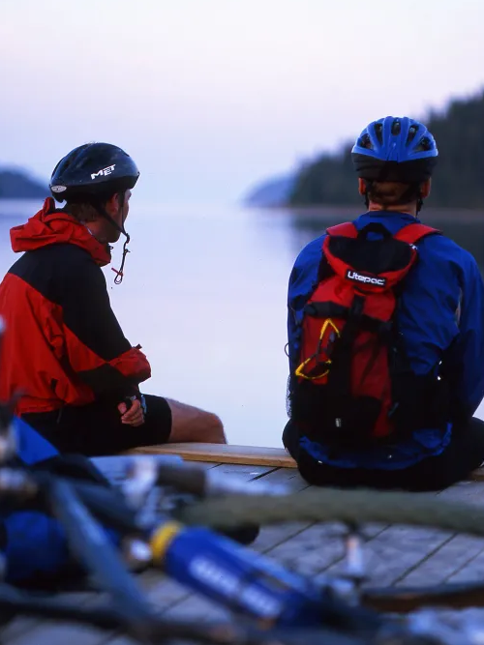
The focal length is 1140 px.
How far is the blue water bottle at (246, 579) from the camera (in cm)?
183.1
